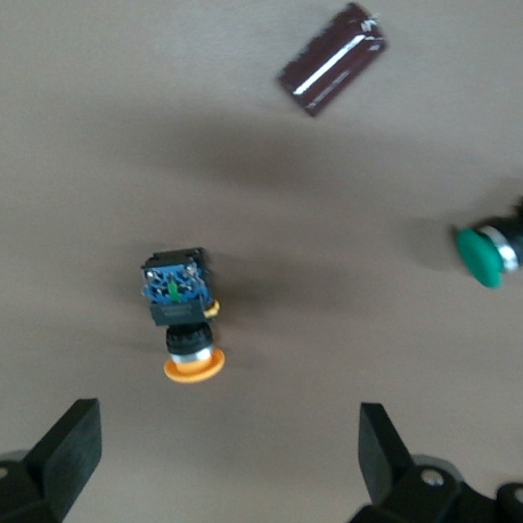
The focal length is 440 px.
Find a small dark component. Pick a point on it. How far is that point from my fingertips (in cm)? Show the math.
Where the fingertips would meet: pixel (233, 411), depth ≈ 16.4 cm
Small dark component: pixel (349, 43), depth ≈ 21.2 cm
Ahead = object depth − fingertip depth = 21.2 − 16.4 = 4.8 cm
Right of the fingertips ≈ 5.3 cm
Down from the fingertips ≈ -16.0 cm
Straight-line distance = √(ahead² + right² + down²) = √(4.8² + 5.3² + (-16.0)²) = 17.5 cm
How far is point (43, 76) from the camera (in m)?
0.247
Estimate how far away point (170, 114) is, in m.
0.252
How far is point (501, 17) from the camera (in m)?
0.229
